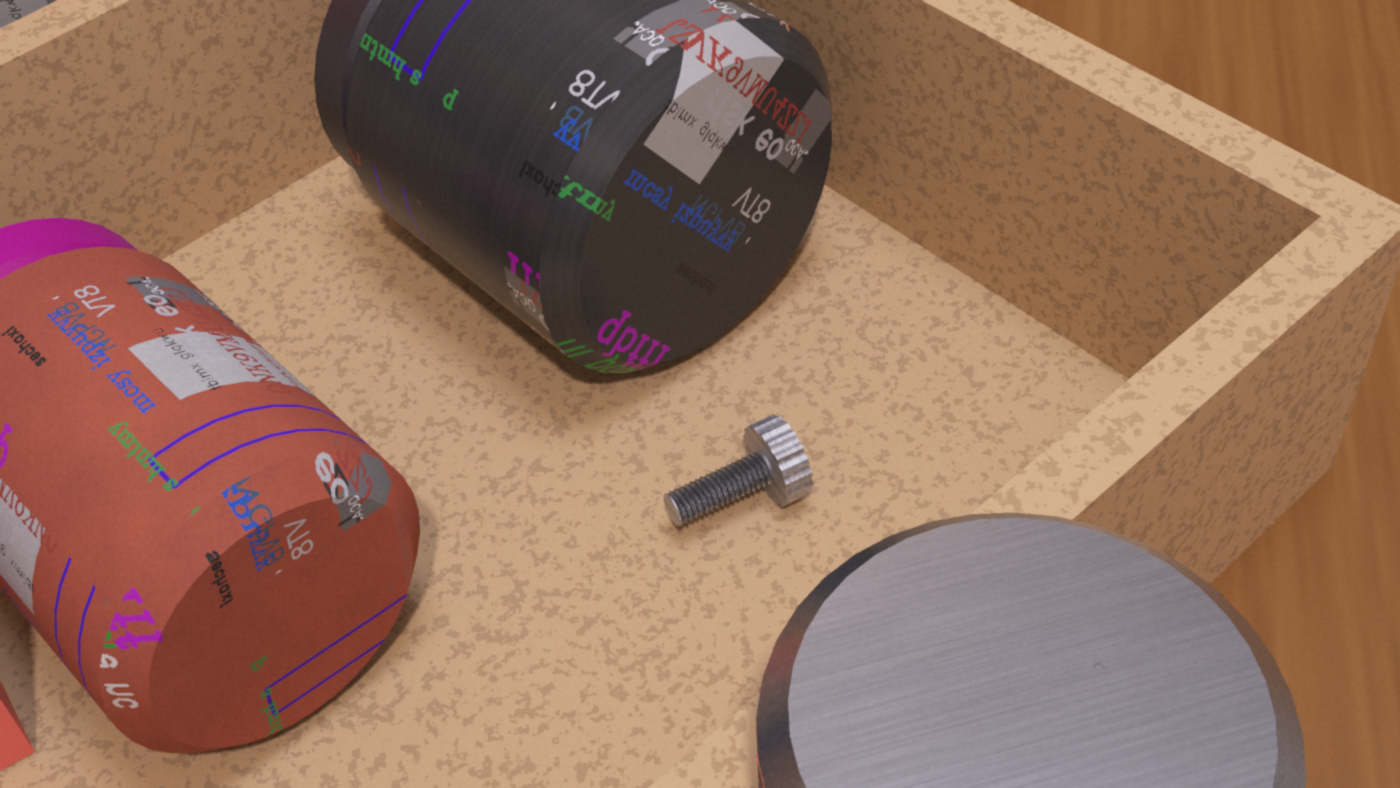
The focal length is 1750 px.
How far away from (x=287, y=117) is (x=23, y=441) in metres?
0.154

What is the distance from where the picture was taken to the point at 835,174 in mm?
447

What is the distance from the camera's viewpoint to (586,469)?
15.51 inches

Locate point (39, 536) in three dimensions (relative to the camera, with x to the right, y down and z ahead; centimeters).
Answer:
(-12.0, 2.6, 31.6)

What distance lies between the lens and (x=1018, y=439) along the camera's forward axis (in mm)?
393

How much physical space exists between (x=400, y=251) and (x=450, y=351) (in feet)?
0.129

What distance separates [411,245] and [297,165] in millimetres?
43

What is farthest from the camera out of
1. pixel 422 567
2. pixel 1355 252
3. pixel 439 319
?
pixel 439 319

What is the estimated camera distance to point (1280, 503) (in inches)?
14.69

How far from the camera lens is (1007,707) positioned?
0.211 m

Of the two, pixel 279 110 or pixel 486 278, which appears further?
pixel 279 110

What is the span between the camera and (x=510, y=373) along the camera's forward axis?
415 millimetres

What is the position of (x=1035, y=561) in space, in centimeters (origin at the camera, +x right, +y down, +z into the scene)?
(4.3, 2.2, 22.5)

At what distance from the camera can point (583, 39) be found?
0.359 metres

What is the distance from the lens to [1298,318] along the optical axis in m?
0.315

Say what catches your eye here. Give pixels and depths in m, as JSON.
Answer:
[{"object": "jar", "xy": [587, 155], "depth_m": 0.350}]

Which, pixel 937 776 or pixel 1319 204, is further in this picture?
pixel 1319 204

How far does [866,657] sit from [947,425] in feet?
0.609
